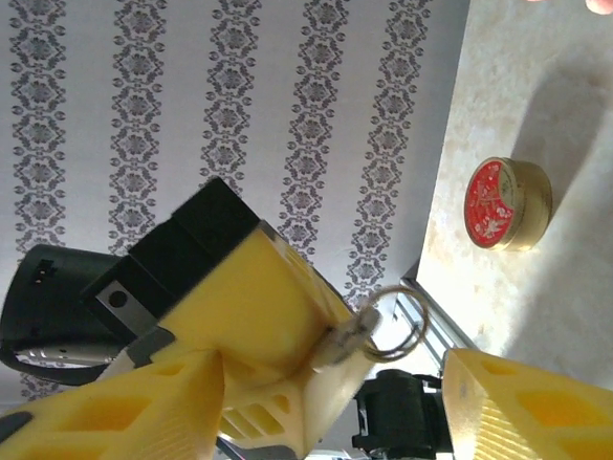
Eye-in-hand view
Prompt: If the key at [351, 342] were shoved sideways into the red lid at [506, 205], which side of the key at [351, 342] would take the hit, left or right, as the camera sees it?
Response: right

Prompt: With two side-by-side cameras at this spot, which would have the bigger pixel offset between views: the red lid at [506, 205] or the key at [351, 342]?
Response: the key

Prompt: If a sideways scanning beam hits the key at [351, 342] after the red lid at [506, 205], is it travelling toward the left or right?
Response: left

Prompt: After applying np.flipud to the image, which would appear lower, the red lid at [506, 205] or the key at [351, 342]?
Response: the red lid

